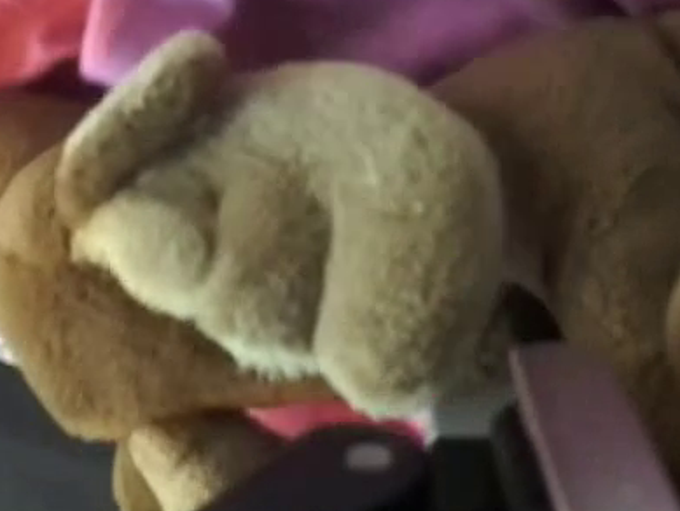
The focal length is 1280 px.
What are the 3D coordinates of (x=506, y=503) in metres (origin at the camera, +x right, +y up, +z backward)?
(0.015, -0.023, -0.118)

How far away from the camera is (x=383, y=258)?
0.14 m

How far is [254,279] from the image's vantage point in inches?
5.61

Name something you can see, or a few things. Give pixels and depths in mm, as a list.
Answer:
- brown plush toy [600,168]: 145 mm

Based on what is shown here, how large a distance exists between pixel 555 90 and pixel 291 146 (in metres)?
0.03

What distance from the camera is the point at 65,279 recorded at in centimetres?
16.3

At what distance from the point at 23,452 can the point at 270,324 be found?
951 millimetres

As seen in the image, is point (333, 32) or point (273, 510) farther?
point (333, 32)

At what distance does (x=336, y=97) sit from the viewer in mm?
145

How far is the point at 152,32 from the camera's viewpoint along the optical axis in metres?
0.18

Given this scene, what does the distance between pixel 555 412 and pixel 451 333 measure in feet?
0.06

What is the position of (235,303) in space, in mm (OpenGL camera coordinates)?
(-12, -5, -144)

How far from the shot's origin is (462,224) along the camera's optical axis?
0.14m

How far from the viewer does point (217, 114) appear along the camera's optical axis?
0.506ft

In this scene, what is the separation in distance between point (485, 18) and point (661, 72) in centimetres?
2.8

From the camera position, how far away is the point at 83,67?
0.18 meters

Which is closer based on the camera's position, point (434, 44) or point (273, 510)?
point (273, 510)
